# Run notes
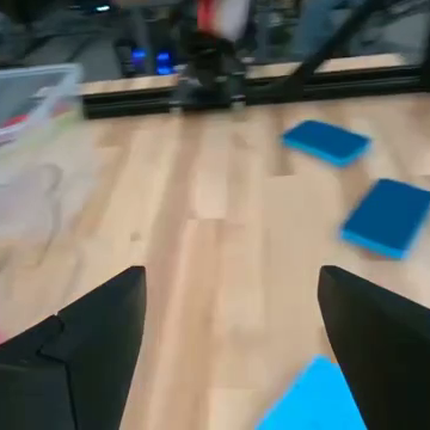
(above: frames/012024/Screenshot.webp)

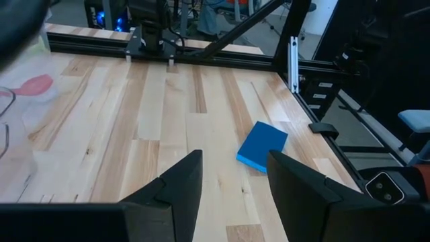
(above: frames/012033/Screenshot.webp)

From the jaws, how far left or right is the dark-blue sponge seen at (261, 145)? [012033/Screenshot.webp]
Right 6.5 cm
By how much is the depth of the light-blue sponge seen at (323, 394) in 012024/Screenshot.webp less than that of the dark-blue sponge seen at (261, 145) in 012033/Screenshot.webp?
10.3 cm
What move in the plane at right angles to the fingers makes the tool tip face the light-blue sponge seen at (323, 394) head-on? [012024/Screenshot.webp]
Right 7.5 cm / down 14.9 cm
